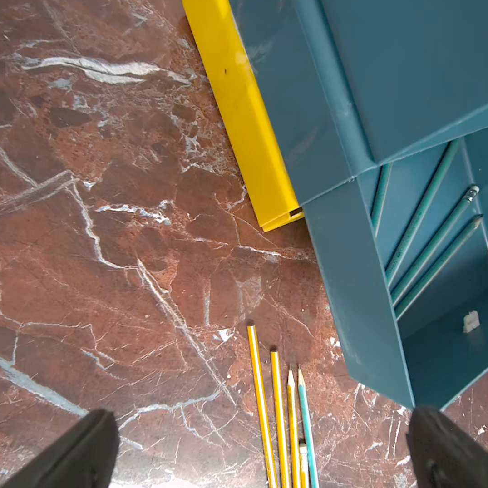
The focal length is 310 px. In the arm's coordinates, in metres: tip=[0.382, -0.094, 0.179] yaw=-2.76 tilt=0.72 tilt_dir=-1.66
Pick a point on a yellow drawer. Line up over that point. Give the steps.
Yellow drawer: at (243, 112)
Spot straight below the gripper: (185, 349)
Error right in the picture ~ 0.027 m
Error up in the picture ~ 0.167 m
Picture right, in the arm's axes = (cos(yaw), sin(yaw)) = (cos(-2.76), sin(-2.76)) = (-0.928, -0.372)
Picture up, in the arm's axes = (-sin(yaw), cos(yaw)) = (0.372, -0.928)
Move = error right * picture right + error up * picture up = 0.027 * (-0.928, -0.372) + 0.167 * (0.372, -0.928) = (0.037, -0.165) m
Target = tip + move = (0.382, -0.094) + (0.037, -0.165) = (0.419, -0.259) m
Distance to move = sqrt(0.037**2 + (-0.165)**2) = 0.169 m
Lined up before the move (within 0.02 m)? 0.169 >= 0.02, so no
